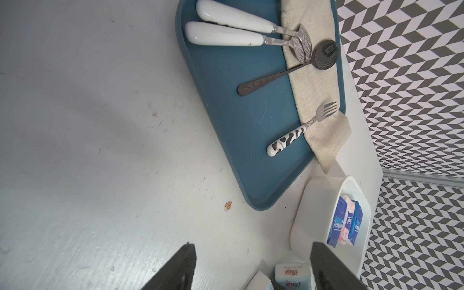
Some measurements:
After exchanging the two side halves of this picture, would the left half contain the part of the white storage box at 308,219? yes
Would at least one of these be false in the camera view: 'the cow-patterned fork at 326,110 is left of the gripper', 'the gripper is right of the cow-patterned fork at 326,110'? yes
Hit the cow-patterned fork at 326,110 sideways toward the farthest side edge of the frame. Which way is that, right or left? left
